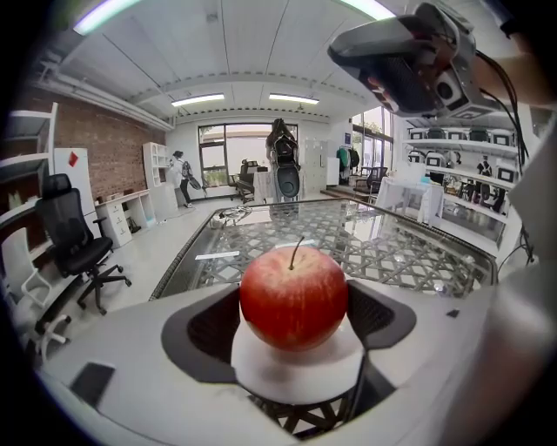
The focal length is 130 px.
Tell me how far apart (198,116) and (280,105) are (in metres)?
1.926

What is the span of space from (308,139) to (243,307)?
13.063 feet

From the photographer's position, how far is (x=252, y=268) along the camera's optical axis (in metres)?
0.097

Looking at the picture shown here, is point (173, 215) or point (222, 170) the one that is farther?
point (222, 170)

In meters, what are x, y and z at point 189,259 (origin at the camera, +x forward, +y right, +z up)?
(0.208, -0.182, -0.071)

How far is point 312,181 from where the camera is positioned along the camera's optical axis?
3.693m

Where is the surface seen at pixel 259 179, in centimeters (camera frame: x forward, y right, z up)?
(178.0, -37.2, 59.5)

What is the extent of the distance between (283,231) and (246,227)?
3.90 inches

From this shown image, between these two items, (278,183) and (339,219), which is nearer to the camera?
(339,219)

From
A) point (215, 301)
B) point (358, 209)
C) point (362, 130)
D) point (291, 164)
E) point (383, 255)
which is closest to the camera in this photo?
point (215, 301)

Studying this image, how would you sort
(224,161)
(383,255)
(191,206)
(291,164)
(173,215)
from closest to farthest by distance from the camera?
(383,255), (291,164), (173,215), (191,206), (224,161)

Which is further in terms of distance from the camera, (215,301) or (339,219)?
(339,219)

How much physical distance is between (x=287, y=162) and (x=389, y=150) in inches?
219.51

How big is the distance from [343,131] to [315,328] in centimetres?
483.5

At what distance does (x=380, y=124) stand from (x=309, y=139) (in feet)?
11.408

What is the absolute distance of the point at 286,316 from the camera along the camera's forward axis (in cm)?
7.3

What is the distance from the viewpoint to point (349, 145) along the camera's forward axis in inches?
145.46

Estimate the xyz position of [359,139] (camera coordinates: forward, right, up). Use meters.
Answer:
(3.795, 2.526, 2.832)

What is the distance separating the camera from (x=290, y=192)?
5.234ft

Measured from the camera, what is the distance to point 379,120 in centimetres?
368.7

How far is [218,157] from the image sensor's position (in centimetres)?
283.6

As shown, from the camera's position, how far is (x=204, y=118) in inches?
89.36

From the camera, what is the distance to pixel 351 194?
10.189ft
